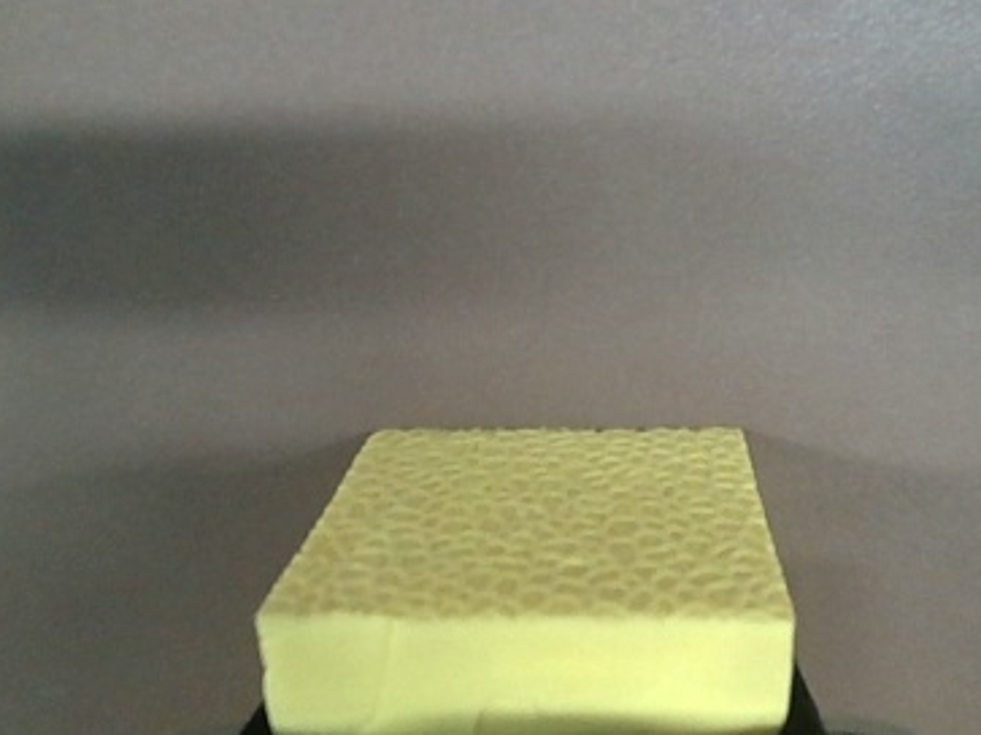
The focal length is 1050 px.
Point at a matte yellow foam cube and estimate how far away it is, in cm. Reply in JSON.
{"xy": [525, 633], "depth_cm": 11.1}
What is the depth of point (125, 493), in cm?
17.2
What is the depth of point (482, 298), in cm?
16.4
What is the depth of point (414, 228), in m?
0.16
